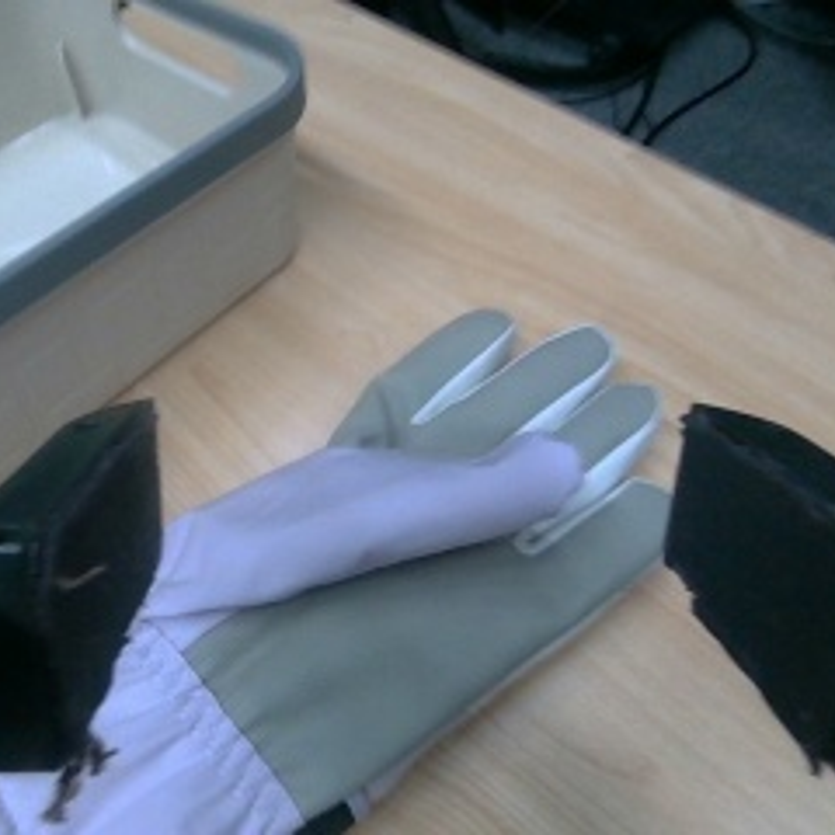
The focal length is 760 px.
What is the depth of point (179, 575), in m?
0.218
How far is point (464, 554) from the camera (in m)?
0.229
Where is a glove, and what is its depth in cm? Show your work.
Location: (370, 586)
Edge pixels: (221, 497), (429, 741)
Apparent size = sqrt((429 - 221)^2 + (741 - 497)^2) = 321 px
True size ≈ 9.2 cm
Distance from the camera = focal length * true size / apparent size = 760 * 9.2 / 321 = 21.8 cm
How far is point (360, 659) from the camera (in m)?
0.209
